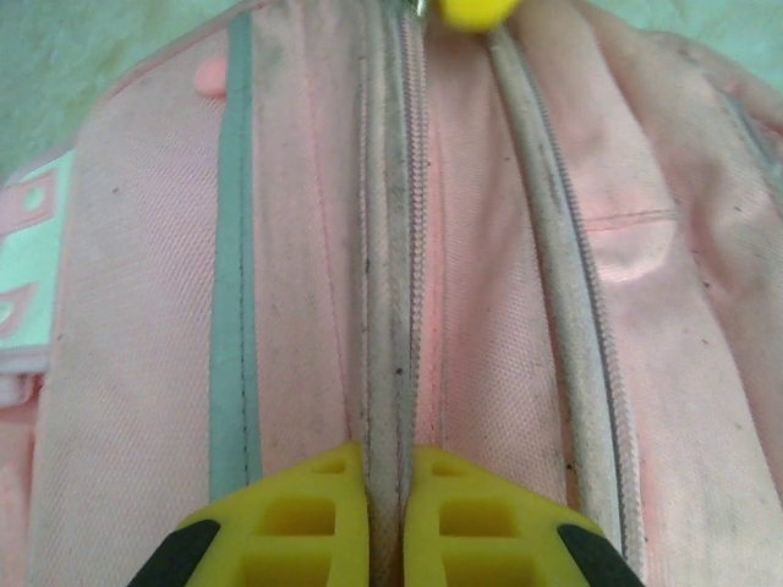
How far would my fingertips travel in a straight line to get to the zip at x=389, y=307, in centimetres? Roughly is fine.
3 cm
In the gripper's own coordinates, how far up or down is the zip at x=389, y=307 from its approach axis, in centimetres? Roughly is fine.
up: 3 cm
